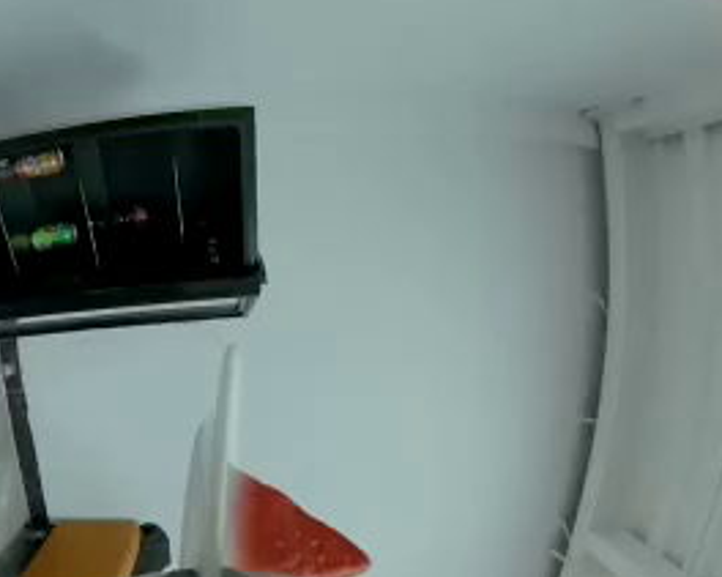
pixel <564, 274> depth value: 191 cm
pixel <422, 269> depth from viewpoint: 171 cm
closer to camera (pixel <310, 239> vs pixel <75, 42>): pixel <75, 42>
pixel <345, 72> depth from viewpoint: 142 cm
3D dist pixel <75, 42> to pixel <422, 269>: 141 cm
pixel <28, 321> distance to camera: 100 cm
